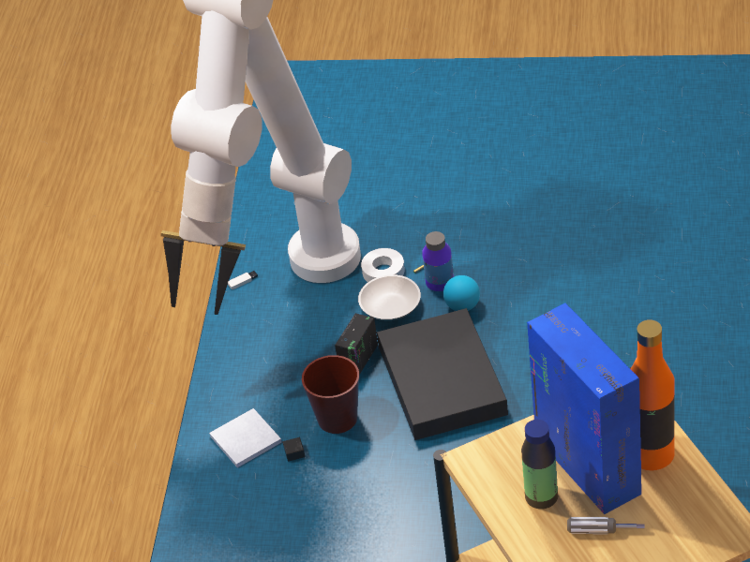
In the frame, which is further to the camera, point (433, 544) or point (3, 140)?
point (3, 140)

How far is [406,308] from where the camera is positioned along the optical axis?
3301mm

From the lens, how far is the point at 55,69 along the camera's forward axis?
484.8 centimetres

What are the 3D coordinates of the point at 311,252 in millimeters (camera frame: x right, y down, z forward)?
(-100, -45, 3353)

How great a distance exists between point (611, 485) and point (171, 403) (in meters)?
1.574

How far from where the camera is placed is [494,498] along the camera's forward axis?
271.8 cm

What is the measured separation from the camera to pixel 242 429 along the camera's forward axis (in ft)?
10.332

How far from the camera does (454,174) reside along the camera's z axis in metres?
3.519

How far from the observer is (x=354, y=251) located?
3.363 meters

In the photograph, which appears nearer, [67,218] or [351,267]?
[351,267]

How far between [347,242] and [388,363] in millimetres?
277

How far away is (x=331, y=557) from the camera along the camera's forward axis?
297.1 centimetres

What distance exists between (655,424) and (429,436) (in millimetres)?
526

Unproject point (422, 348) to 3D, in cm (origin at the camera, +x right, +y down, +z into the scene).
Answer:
(7.1, 10.2, 319.4)

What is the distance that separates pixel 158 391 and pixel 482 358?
3.588 feet

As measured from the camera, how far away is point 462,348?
318.6cm

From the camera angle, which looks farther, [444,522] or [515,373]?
[515,373]
